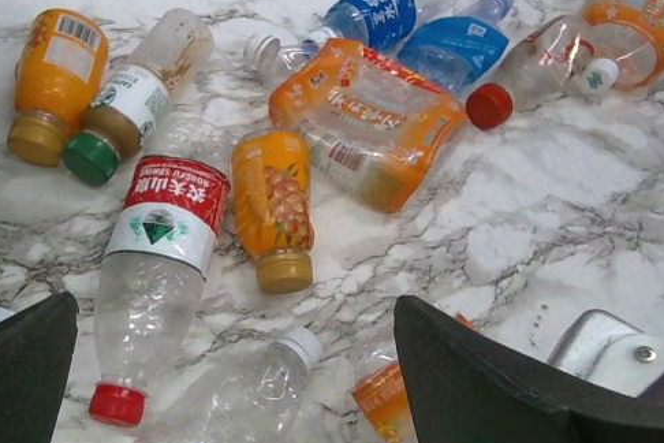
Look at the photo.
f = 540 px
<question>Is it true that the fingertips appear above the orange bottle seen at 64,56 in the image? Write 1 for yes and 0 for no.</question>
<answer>0</answer>
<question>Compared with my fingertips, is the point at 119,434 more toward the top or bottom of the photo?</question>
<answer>bottom</answer>
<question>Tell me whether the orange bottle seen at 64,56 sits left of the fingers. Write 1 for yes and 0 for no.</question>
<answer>1</answer>
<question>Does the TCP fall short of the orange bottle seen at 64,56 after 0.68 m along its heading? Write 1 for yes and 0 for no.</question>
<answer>0</answer>
